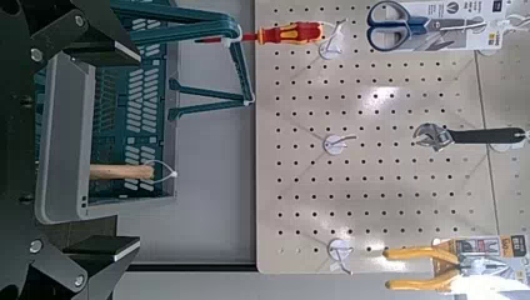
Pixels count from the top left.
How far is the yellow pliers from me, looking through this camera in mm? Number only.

352

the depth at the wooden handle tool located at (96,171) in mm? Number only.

317

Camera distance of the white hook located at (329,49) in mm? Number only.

492

